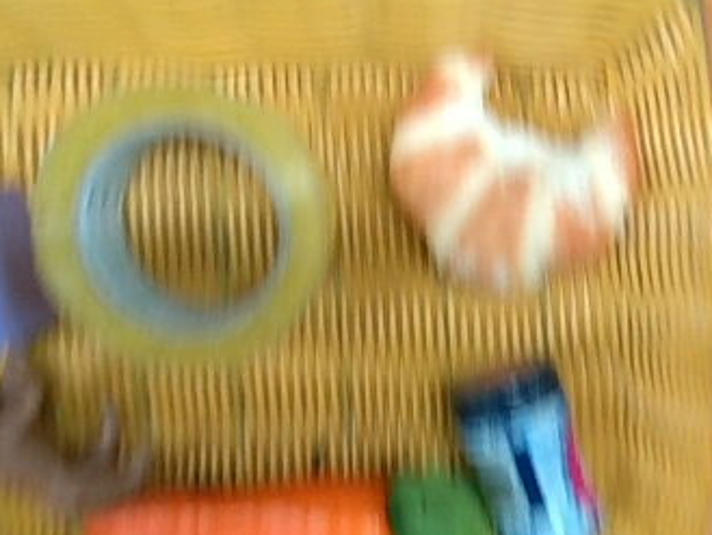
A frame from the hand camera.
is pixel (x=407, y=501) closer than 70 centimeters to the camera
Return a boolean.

true

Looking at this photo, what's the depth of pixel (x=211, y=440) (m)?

0.391 meters

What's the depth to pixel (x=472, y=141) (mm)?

326 millimeters

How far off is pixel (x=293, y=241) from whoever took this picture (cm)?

33.0 centimeters

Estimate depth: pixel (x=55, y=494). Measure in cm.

37.3 centimeters

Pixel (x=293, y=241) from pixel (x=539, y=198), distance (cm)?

9.6 centimeters

